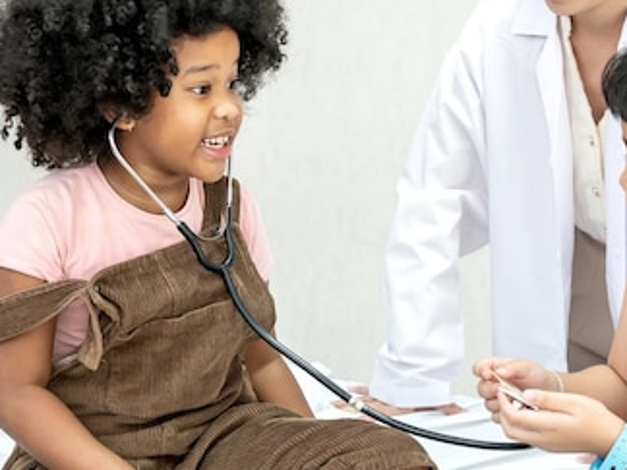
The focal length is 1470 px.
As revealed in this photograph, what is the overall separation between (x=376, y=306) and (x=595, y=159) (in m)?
1.01

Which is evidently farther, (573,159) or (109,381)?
(573,159)

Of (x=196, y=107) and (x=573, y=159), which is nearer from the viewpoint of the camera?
(x=196, y=107)

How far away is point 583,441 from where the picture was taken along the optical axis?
1.43 m

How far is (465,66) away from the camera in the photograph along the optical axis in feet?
6.98

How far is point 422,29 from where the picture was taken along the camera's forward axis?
284 centimetres

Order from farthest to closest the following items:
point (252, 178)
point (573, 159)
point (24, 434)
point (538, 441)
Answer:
1. point (252, 178)
2. point (573, 159)
3. point (24, 434)
4. point (538, 441)

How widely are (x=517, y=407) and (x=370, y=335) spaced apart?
1579 millimetres

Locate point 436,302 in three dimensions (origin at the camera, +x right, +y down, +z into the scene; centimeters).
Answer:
(18, 10, 215)

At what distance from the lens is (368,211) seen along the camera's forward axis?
2978mm

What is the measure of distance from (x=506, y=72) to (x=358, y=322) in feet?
3.44

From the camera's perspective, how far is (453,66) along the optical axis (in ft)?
6.99

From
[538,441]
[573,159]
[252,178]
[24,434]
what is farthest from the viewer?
[252,178]

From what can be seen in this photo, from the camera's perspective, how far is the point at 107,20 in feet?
5.64

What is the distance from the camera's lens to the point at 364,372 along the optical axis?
3.09m

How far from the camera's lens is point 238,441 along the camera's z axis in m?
1.79

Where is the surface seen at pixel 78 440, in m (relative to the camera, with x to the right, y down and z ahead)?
(-0.27, 0.23, 1.70)

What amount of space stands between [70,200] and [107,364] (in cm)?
20

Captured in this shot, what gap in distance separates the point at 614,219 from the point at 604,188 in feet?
0.28

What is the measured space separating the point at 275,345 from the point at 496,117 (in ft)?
1.90

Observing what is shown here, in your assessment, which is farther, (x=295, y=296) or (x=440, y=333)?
(x=295, y=296)

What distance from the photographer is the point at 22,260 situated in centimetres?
171

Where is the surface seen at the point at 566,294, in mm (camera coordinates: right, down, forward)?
(364, 87, 2108)
